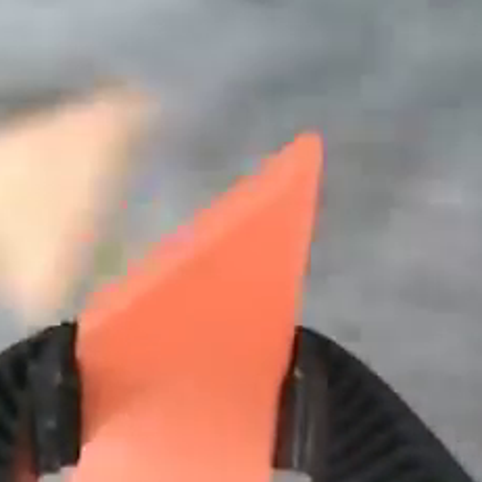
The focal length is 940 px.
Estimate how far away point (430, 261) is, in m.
0.161
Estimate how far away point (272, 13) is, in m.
0.143
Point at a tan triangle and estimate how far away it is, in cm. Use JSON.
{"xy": [32, 195], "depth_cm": 15.4}
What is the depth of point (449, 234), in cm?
15.9
